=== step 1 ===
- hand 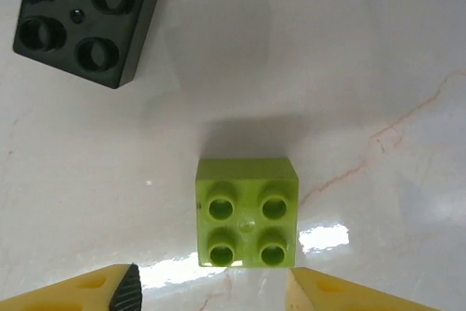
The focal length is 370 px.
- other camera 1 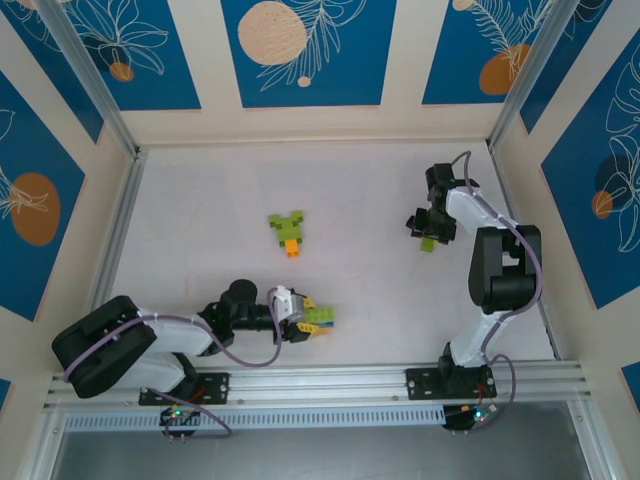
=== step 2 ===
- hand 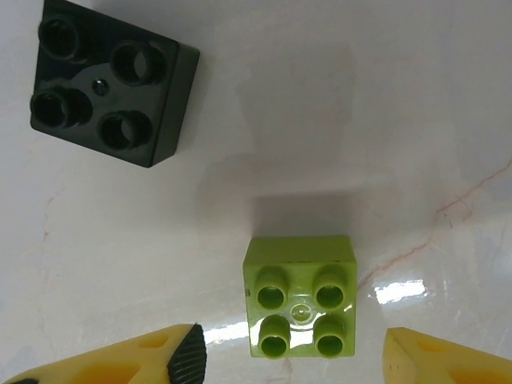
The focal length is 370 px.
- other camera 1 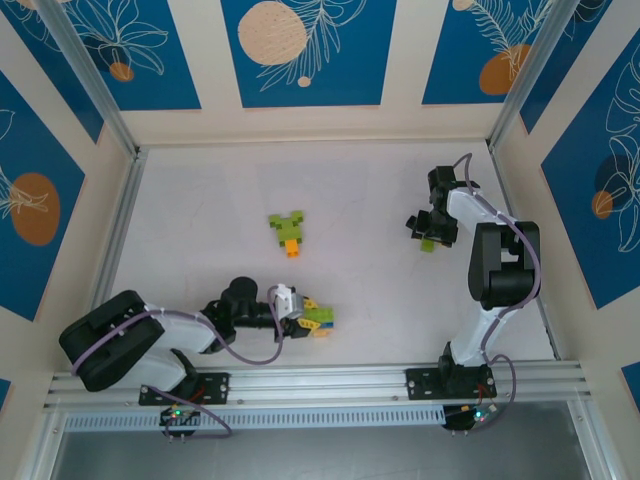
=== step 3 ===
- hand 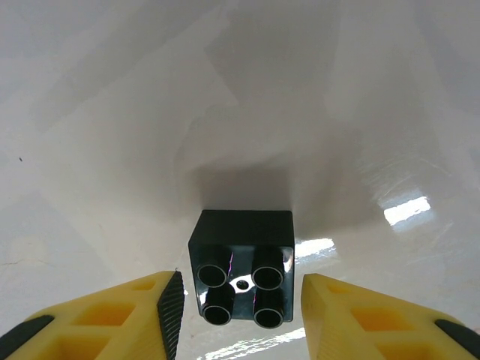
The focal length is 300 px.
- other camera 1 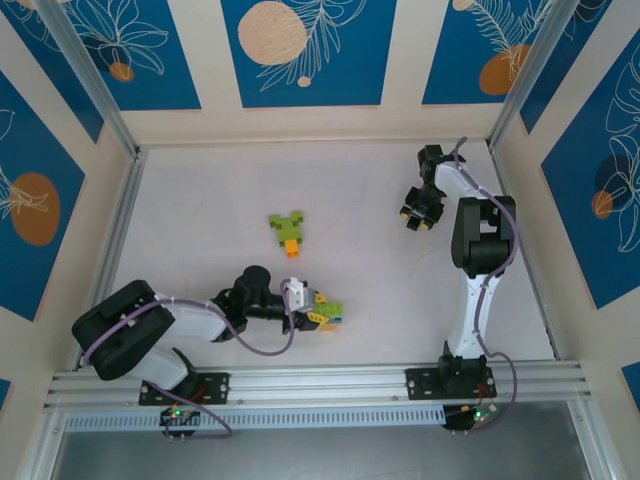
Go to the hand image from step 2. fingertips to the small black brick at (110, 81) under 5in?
Yes.
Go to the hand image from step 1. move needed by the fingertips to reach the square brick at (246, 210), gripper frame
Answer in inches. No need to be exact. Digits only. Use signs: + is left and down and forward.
[+0, +0, +1]
